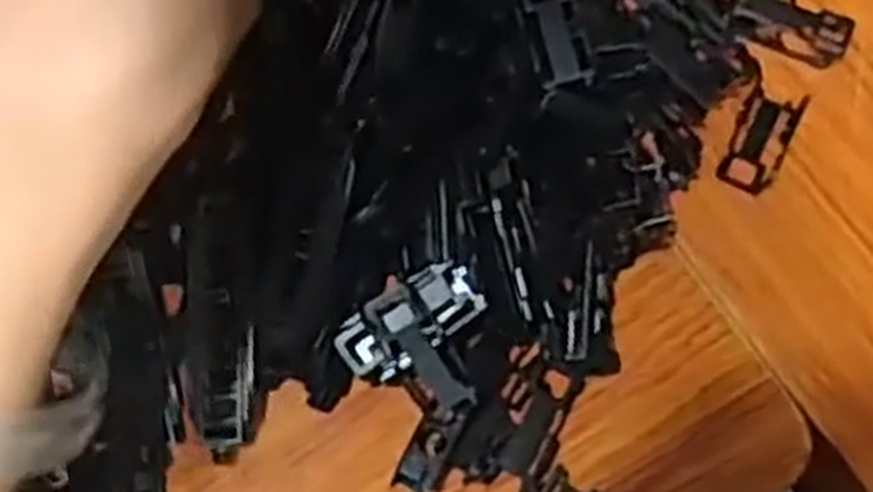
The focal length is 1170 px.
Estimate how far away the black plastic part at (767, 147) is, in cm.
40.4
